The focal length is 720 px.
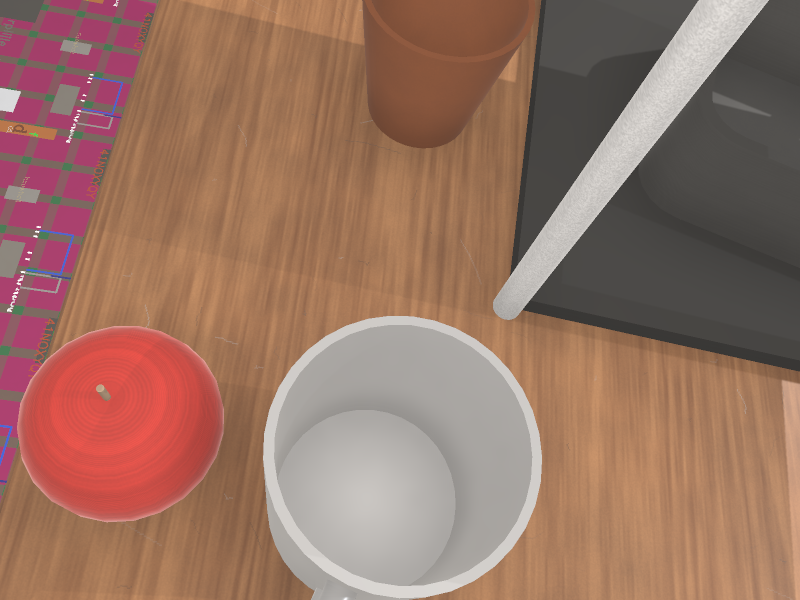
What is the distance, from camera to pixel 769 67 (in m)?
0.416

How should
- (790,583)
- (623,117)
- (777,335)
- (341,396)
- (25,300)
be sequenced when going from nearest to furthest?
1. (623,117)
2. (341,396)
3. (790,583)
4. (777,335)
5. (25,300)

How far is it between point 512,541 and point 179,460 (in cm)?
11.7

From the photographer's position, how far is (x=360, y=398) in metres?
0.296

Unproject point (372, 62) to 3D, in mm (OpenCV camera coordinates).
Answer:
(-13, -111, 336)

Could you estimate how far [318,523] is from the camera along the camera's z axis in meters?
0.291

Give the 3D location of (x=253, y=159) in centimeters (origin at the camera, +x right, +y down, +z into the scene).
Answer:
(-7.3, -7.0, 36.0)

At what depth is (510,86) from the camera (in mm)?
405

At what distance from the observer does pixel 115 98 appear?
3.514 feet

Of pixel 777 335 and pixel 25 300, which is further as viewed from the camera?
pixel 25 300

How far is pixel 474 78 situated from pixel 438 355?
0.466 ft

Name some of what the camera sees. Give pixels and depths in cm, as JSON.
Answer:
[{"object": "cup", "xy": [432, 83], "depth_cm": 32.0}]

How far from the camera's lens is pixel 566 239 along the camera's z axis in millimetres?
273

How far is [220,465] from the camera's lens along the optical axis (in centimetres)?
29.8

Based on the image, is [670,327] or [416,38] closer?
[670,327]

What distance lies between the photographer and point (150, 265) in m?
0.329

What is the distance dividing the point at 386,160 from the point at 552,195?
8.7 cm

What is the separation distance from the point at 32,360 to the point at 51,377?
741mm
